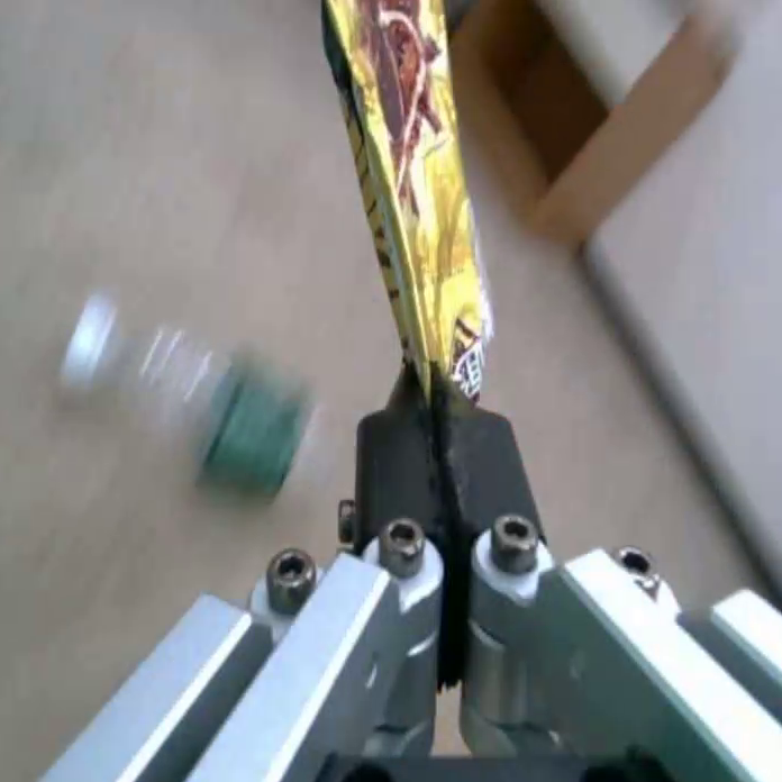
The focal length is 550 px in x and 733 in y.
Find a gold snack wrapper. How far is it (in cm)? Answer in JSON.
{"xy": [407, 206], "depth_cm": 13.4}
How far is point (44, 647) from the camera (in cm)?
28.1
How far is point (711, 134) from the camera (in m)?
1.236
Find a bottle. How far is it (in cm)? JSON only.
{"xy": [243, 416], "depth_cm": 36.4}
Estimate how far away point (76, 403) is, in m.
0.355
